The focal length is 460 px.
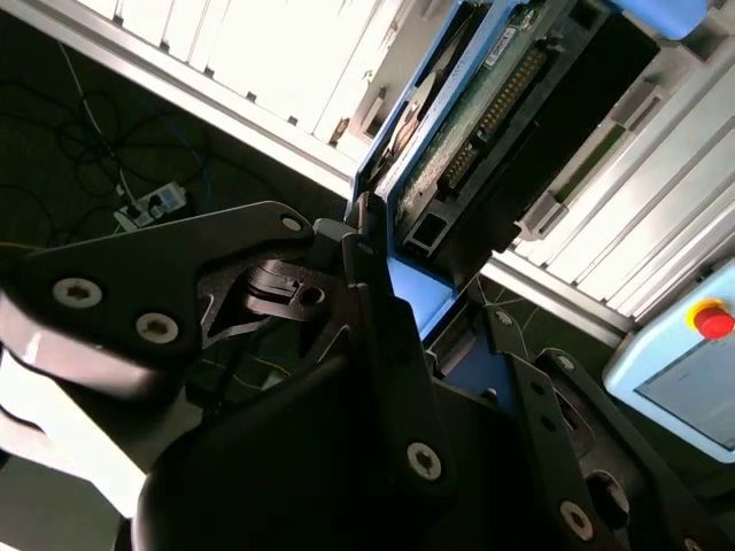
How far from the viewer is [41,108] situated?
1233mm

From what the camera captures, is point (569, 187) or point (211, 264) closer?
point (211, 264)

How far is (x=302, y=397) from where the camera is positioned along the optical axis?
7.6 cm

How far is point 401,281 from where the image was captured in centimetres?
13.7

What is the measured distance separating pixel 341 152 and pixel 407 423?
1.186ft

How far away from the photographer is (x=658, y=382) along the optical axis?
47.1cm

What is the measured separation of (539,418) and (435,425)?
0.028 meters

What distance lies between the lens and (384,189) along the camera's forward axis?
0.166m

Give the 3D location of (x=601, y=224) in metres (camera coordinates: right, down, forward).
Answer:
(0.221, -0.046, 0.424)

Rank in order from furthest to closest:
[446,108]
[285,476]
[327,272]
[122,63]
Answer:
[122,63]
[446,108]
[327,272]
[285,476]

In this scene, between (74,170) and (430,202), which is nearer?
(430,202)

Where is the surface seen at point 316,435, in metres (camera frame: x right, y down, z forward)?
(-0.008, 0.025, 0.071)

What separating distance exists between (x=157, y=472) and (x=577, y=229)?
1.442 ft

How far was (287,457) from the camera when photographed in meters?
0.065

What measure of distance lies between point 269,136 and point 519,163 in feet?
1.061

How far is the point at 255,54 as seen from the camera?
1.214ft

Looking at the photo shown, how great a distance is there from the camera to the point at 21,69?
1187 mm

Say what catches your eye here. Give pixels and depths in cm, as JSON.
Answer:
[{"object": "disk", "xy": [494, 103], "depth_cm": 12.0}]
